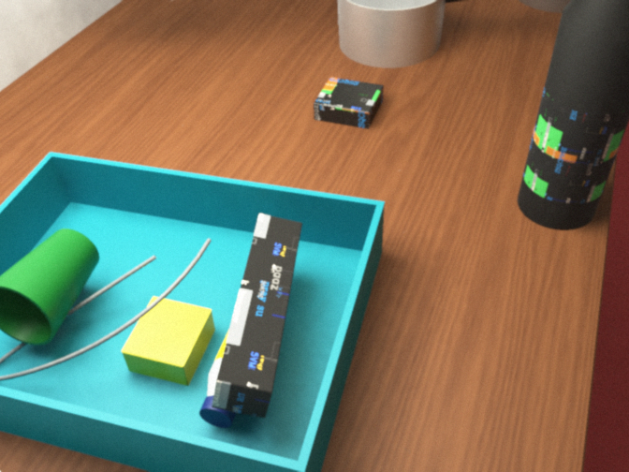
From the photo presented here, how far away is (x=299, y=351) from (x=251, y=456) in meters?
0.162

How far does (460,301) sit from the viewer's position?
657mm

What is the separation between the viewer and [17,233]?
0.703 m

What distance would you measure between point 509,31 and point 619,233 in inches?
33.82

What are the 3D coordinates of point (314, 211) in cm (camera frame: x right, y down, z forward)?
(0.0, -2.7, 68.6)

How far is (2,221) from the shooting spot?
67.7 centimetres

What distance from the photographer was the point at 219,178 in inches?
27.46

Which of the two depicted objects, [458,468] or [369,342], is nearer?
[458,468]

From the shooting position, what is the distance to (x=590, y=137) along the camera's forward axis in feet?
2.082

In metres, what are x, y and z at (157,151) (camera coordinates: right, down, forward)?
(-0.214, -0.116, 0.864)

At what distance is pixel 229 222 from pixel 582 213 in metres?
0.397

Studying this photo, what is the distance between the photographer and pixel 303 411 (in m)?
0.570

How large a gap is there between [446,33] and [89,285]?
2.354ft

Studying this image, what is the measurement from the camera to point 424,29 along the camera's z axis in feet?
3.159

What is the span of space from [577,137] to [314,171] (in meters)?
0.318

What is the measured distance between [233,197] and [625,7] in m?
0.420

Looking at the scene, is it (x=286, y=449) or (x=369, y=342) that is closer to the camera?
(x=286, y=449)

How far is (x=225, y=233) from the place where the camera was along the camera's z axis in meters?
0.739

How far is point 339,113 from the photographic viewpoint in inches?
34.60

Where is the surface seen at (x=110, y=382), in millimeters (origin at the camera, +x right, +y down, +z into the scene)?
(-193, 139, 600)
